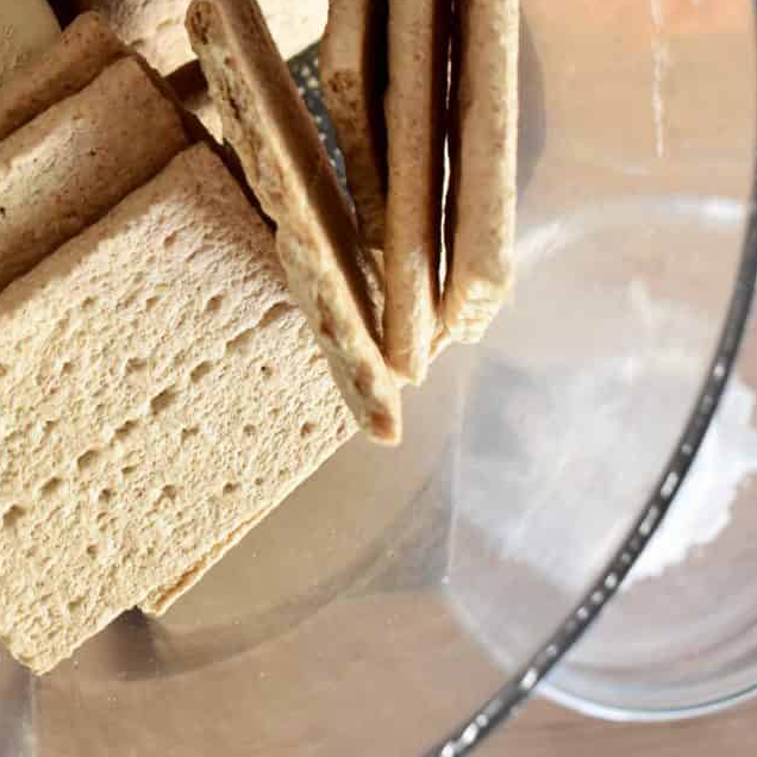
> Say the depth of the white powder in bowl at (x=711, y=483). Measure in centimetres.
roughly 64.8 cm
